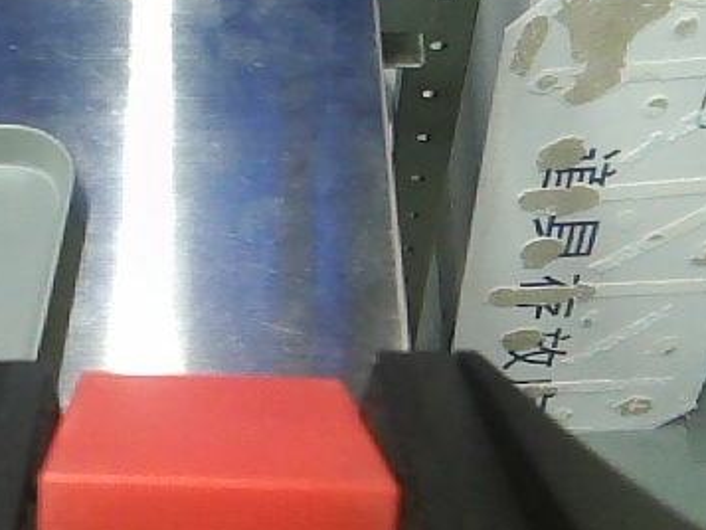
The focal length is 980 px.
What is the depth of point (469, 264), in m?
1.026
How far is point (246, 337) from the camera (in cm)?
34.3
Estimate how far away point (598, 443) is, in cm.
125.2
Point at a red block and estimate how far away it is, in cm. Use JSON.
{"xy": [214, 511], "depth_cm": 8.5}
